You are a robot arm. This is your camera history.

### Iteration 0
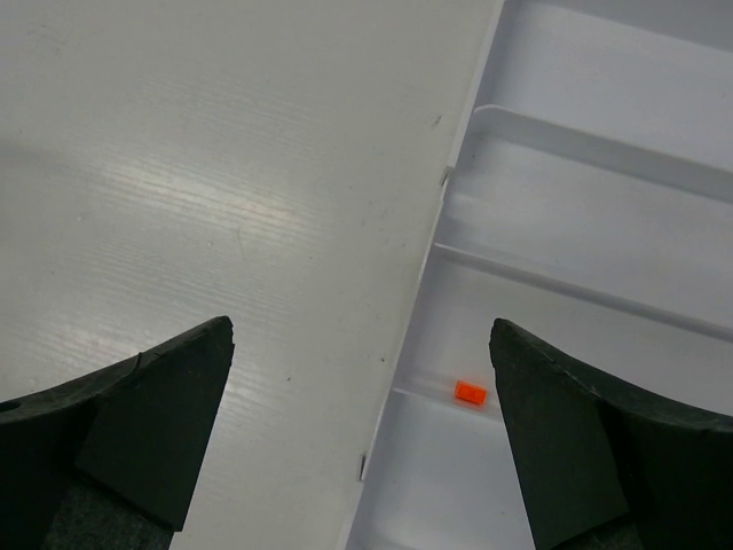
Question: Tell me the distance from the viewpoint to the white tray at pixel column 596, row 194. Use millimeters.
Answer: Relative to the camera, the white tray at pixel column 596, row 194 sits at a depth of 270 millimeters.


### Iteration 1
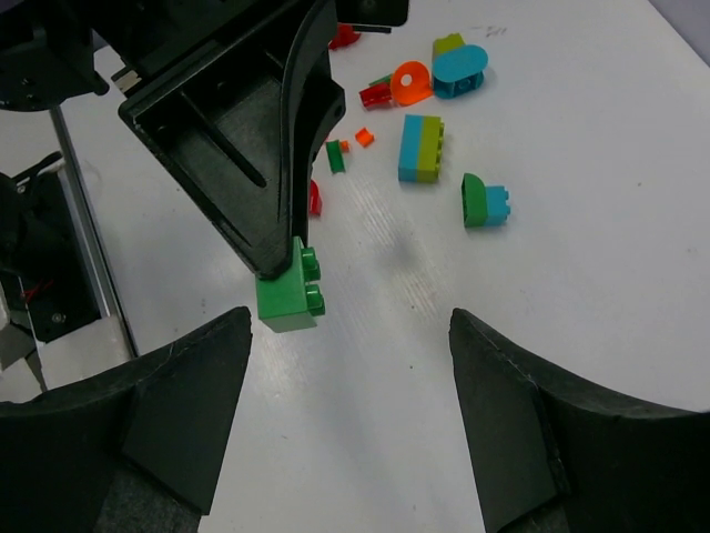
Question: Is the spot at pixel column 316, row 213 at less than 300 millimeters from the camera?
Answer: No

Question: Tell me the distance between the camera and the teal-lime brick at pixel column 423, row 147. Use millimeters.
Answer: The z-distance from the camera to the teal-lime brick at pixel column 423, row 147 is 453 millimeters.

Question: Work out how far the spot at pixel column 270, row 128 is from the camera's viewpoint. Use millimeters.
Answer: From where the picture was taken, the spot at pixel column 270, row 128 is about 178 millimeters away.

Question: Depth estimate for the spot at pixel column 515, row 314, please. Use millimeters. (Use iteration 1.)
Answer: Looking through the camera, the spot at pixel column 515, row 314 is about 429 millimeters away.


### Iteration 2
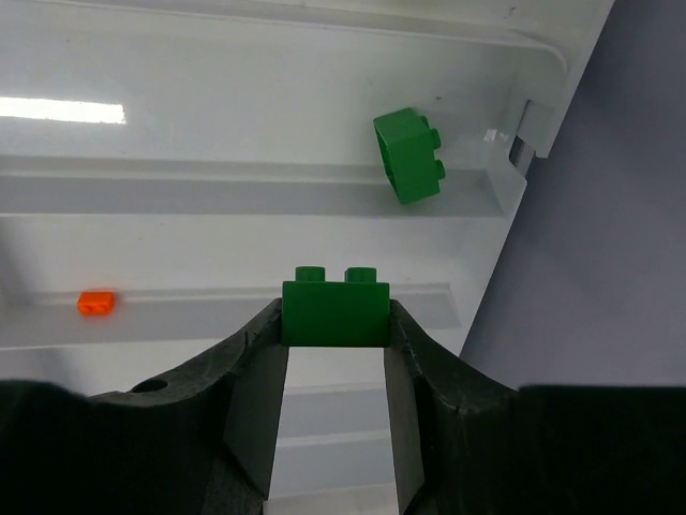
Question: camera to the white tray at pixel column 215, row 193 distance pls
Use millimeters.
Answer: In camera coordinates, the white tray at pixel column 215, row 193 has a depth of 201 millimeters.

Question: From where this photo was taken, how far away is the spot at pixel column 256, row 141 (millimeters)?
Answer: In this image, the depth of the spot at pixel column 256, row 141 is roughly 198 millimeters.

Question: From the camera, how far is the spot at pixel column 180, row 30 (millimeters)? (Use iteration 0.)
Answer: The z-distance from the camera to the spot at pixel column 180, row 30 is 290 millimeters.

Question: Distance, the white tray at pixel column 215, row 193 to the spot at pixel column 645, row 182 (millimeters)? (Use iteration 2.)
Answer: The real-world distance between the white tray at pixel column 215, row 193 and the spot at pixel column 645, row 182 is approximately 199 millimeters.

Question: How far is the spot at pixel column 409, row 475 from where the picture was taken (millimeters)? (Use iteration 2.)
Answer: The picture puts the spot at pixel column 409, row 475 at a depth of 78 millimeters.

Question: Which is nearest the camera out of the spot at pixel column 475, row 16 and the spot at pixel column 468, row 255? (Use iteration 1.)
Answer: Of the spot at pixel column 468, row 255 and the spot at pixel column 475, row 16, the one nearer the lens is the spot at pixel column 468, row 255.

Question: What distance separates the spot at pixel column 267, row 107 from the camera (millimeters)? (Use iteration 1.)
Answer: The range from the camera to the spot at pixel column 267, row 107 is 180 millimeters.

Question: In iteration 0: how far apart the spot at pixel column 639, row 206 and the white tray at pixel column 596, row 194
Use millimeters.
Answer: In the real scene, the spot at pixel column 639, row 206 and the white tray at pixel column 596, row 194 are separated by 27 millimeters, point to point.

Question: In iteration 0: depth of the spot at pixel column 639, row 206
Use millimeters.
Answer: The picture puts the spot at pixel column 639, row 206 at a depth of 268 millimeters.

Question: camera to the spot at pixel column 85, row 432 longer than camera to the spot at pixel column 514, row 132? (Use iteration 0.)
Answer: No

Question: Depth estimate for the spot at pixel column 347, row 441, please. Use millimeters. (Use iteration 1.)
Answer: The spot at pixel column 347, row 441 is at a depth of 414 millimeters.

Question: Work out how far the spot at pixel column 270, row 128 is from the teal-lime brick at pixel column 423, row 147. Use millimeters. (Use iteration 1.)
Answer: The estimated distance from the teal-lime brick at pixel column 423, row 147 to the spot at pixel column 270, row 128 is 300 millimeters.

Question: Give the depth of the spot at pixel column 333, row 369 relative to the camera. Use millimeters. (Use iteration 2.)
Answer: From the lens, the spot at pixel column 333, row 369 is about 313 millimeters away.

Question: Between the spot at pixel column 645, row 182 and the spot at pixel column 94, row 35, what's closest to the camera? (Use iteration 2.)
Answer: In the depth comparison of the spot at pixel column 645, row 182 and the spot at pixel column 94, row 35, the closer one is the spot at pixel column 94, row 35.

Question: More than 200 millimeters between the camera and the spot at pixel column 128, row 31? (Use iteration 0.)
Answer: Yes

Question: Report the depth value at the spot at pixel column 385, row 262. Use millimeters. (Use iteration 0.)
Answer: The distance between the camera and the spot at pixel column 385, row 262 comes out to 276 millimeters.

